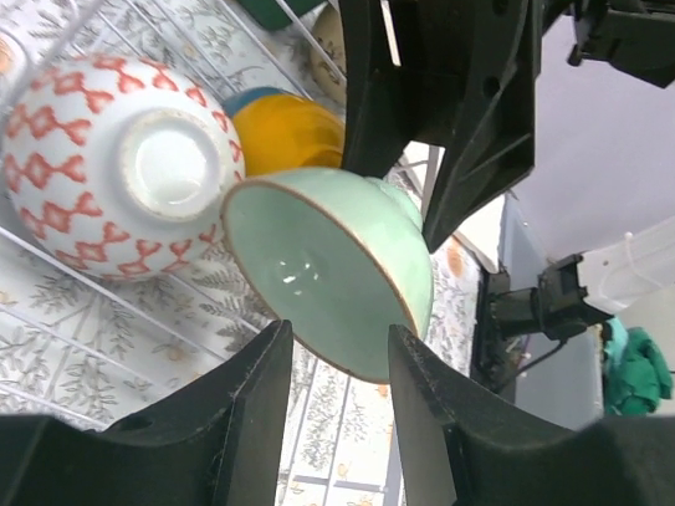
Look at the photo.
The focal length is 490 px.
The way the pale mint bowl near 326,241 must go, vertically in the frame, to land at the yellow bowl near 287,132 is up.
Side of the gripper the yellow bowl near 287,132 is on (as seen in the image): left
